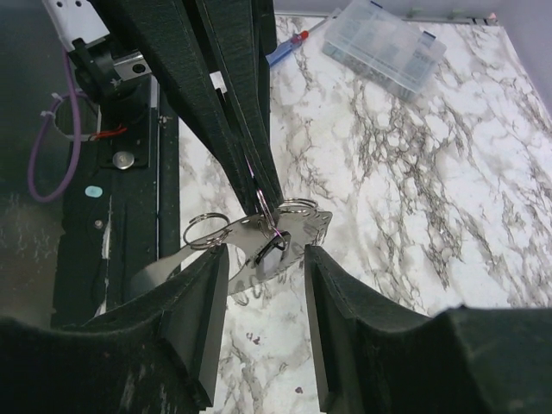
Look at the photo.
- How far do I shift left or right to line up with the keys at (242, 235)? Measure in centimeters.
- left 1.0 centimeters
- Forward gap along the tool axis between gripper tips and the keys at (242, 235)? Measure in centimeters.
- 0.8 centimeters
